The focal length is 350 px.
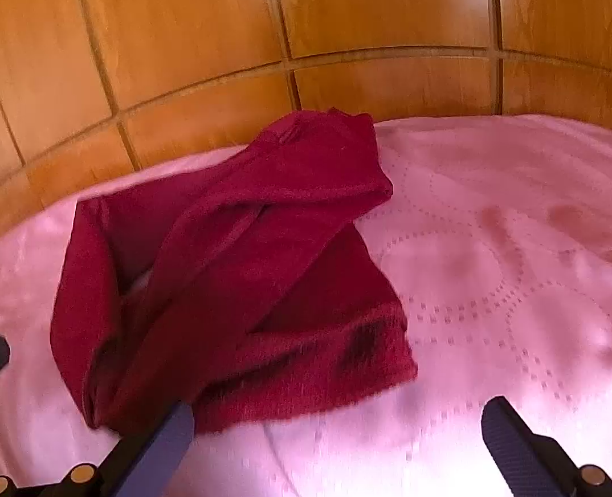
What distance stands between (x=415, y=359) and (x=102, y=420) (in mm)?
194

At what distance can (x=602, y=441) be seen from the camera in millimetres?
129

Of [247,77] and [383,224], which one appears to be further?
[247,77]

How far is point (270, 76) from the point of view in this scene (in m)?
0.641

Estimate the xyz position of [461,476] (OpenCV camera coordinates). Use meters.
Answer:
(0.082, 0.119, 0.144)

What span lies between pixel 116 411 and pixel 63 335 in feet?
0.394

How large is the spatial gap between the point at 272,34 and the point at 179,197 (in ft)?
1.489

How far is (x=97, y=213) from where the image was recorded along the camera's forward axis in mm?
296

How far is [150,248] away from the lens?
1.033 feet

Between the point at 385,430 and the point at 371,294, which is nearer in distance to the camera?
the point at 385,430

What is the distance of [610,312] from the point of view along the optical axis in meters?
0.185

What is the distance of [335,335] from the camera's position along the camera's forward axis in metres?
0.186

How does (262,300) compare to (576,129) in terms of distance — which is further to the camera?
(576,129)

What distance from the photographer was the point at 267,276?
0.218m

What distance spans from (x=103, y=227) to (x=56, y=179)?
702 mm

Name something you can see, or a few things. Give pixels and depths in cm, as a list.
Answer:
- garment (234, 276): 21.6 cm
- tablecloth (564, 293): 21.0 cm

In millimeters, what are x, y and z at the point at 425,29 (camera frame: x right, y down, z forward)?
(211, -426, 550)

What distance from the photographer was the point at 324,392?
0.173 metres
